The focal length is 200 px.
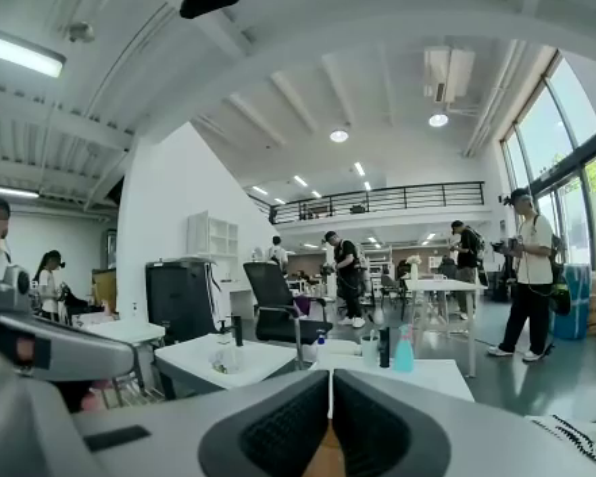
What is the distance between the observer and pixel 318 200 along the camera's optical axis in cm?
776.7

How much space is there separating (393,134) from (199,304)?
7106mm

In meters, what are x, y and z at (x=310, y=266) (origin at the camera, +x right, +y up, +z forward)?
(0.476, -1.140, 8.223)

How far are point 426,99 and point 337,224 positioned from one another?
4640 millimetres

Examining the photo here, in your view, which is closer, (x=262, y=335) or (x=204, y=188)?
(x=262, y=335)

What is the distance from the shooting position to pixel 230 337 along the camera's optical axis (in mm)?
1105

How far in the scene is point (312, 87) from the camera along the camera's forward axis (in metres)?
5.409

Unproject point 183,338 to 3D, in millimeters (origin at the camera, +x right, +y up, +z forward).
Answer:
(-1168, -930, 1784)

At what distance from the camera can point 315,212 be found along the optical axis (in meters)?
7.749

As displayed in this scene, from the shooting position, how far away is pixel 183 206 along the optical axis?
10.979 ft

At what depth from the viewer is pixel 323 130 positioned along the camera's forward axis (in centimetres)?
707.1

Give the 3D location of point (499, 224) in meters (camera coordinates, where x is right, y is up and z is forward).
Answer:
(5.299, 0.599, 3.924)

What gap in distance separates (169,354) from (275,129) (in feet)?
25.318

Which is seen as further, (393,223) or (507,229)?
(393,223)

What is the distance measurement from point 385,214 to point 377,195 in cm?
85.6

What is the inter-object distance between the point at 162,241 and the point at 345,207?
585.8 cm

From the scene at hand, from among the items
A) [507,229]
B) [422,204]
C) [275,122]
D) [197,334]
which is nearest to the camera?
[197,334]

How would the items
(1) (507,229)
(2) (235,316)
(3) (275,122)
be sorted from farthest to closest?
(3) (275,122) → (1) (507,229) → (2) (235,316)

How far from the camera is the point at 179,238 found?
10.551ft

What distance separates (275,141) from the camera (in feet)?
24.847

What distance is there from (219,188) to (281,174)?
423.9cm

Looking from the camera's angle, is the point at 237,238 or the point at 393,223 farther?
the point at 393,223

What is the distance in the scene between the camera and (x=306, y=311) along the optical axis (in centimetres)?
178.2
